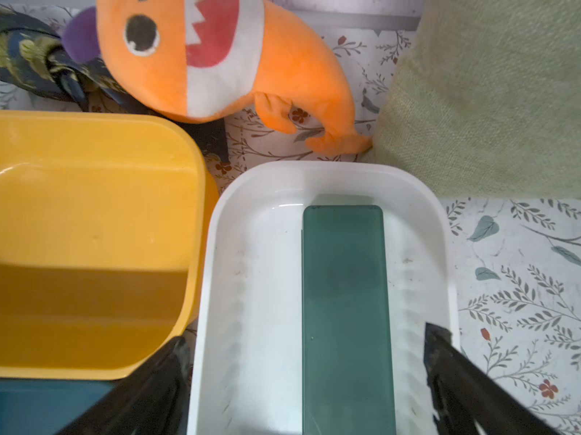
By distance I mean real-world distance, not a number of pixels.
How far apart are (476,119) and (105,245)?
1.041 feet

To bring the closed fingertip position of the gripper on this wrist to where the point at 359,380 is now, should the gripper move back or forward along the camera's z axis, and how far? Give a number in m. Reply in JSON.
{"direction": "forward", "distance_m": 0.078}

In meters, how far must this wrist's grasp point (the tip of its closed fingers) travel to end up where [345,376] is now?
0.10

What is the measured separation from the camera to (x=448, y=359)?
78 mm

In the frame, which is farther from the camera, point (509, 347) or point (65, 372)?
point (509, 347)

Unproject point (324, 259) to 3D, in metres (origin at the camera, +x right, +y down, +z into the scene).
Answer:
(0.027, 0.030, 0.189)

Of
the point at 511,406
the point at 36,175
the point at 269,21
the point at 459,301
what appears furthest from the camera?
the point at 36,175

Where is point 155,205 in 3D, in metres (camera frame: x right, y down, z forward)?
(-0.128, -0.011, 0.242)

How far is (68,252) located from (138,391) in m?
0.23

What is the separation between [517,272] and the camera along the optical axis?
0.21m

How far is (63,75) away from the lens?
0.23 metres

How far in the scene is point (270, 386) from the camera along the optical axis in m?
0.21

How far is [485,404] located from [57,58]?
340 millimetres

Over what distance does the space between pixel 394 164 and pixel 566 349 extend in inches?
8.52

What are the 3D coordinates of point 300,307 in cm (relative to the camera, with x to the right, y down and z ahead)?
(0.9, 7.4, 21.6)

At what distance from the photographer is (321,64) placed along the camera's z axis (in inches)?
7.96

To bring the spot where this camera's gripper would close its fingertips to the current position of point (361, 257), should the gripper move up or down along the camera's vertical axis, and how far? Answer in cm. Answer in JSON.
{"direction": "up", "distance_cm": 2.0}

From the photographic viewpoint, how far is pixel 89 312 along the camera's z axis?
22.9 cm

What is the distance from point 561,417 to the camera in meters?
0.19

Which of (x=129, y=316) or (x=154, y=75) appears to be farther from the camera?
(x=129, y=316)

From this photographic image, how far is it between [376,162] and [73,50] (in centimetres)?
24.8

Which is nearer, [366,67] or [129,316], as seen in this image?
[129,316]

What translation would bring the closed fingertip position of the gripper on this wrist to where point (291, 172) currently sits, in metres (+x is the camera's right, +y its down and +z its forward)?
(-0.006, -0.079, 0.079)

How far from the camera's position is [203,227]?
173 mm

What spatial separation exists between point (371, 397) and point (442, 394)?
0.11m

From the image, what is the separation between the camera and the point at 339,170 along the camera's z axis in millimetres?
171

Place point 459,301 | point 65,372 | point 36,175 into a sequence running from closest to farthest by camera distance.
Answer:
1. point 65,372
2. point 459,301
3. point 36,175
